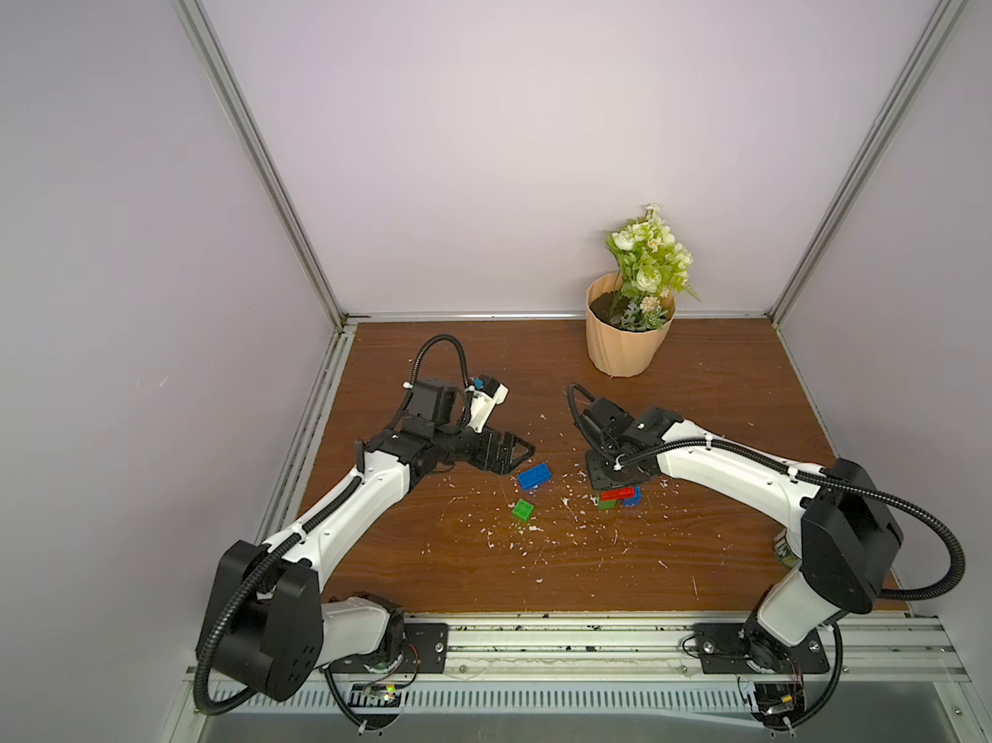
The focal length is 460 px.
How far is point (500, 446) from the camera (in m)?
0.728
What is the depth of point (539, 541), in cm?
86.2
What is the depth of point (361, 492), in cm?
52.8
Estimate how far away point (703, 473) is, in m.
0.549
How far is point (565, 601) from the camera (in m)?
0.795
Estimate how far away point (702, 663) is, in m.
0.735
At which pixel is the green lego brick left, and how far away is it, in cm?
(523, 510), 88.4 cm
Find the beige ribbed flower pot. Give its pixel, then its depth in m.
(616, 352), 1.003 m
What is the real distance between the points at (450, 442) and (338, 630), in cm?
27.1
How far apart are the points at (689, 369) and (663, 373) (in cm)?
6.7
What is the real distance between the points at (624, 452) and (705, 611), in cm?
39.4
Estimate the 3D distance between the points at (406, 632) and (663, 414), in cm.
55.9
